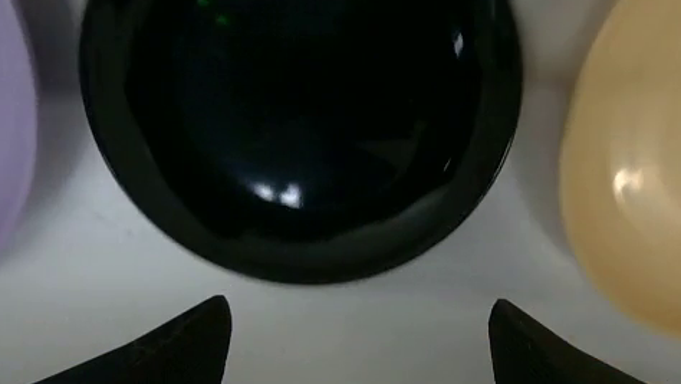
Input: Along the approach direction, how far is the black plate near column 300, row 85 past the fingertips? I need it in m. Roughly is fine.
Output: Close to 0.09 m.
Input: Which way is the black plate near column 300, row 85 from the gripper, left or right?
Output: Should be left.
